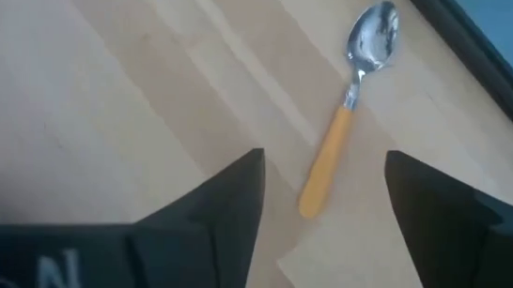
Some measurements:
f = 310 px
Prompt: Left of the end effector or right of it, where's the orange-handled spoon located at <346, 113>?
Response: right

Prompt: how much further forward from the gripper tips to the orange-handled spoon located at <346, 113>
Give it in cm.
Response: 15.0 centimetres

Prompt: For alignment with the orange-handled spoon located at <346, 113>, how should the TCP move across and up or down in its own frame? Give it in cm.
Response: 2.7 centimetres to the right, then 3.1 centimetres down

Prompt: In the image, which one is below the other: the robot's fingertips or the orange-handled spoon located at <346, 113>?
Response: the robot's fingertips

